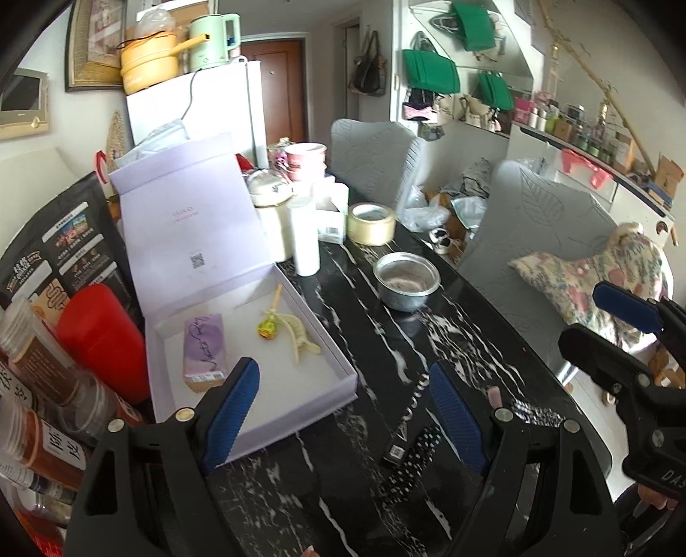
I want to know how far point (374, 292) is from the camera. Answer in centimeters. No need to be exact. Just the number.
43
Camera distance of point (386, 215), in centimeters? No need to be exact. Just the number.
55
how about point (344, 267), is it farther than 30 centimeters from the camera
yes
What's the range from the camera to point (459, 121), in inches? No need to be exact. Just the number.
71
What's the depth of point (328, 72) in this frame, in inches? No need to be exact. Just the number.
92
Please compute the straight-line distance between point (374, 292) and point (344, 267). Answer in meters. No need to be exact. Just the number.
0.08
